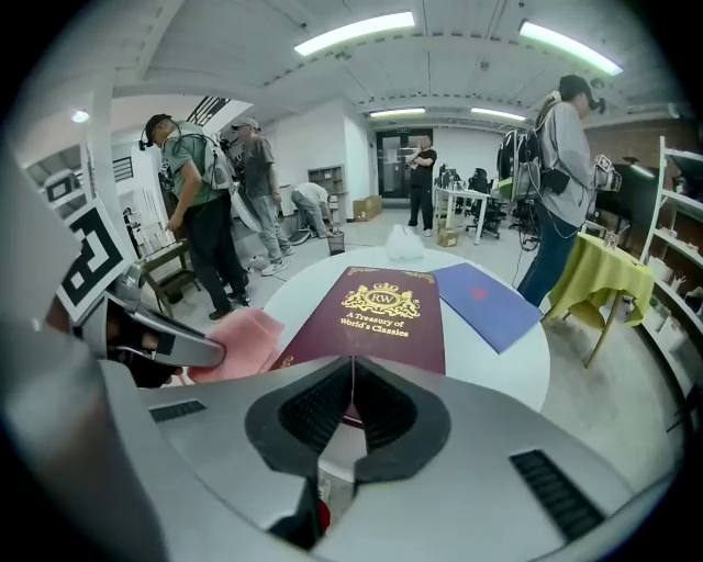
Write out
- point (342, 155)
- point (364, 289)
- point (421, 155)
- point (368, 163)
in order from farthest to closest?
point (368, 163)
point (342, 155)
point (421, 155)
point (364, 289)

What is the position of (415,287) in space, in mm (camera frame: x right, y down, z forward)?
(90, 16, 232)

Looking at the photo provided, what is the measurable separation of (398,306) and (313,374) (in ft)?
0.48

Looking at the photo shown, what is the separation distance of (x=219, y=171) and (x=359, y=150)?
385.5 cm

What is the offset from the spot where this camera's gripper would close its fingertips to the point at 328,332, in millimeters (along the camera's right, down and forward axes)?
(-20, 9, 70)

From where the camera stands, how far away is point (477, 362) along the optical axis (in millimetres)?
162

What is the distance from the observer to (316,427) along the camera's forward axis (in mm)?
67

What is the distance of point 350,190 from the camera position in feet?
11.51

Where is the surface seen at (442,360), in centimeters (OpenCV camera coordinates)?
(8.2, 7.8, 13.3)

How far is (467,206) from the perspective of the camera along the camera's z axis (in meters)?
3.08

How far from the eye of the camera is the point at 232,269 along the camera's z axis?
4.238 feet

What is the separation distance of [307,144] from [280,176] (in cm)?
102.6

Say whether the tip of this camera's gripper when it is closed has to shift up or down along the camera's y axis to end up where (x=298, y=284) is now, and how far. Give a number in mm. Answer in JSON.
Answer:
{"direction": "up", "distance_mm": 33}

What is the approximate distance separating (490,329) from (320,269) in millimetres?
362

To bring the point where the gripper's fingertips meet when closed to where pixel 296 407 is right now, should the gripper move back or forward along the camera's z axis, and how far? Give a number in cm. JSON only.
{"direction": "back", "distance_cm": 5.0}

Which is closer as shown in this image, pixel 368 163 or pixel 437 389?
pixel 437 389

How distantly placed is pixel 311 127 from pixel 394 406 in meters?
4.51

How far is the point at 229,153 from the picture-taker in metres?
0.85

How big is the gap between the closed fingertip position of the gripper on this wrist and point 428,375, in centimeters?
5.6

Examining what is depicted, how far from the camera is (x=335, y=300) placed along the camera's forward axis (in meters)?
0.22

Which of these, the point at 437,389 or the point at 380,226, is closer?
the point at 437,389

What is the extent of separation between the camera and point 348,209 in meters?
3.67

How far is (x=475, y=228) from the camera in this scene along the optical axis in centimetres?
277.7

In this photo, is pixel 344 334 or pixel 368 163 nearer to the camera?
pixel 344 334

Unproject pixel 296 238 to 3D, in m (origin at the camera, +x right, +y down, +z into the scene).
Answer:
(-0.996, -0.641, 2.756)

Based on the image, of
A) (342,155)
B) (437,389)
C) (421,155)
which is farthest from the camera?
(342,155)

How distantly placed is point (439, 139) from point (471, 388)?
5706 millimetres
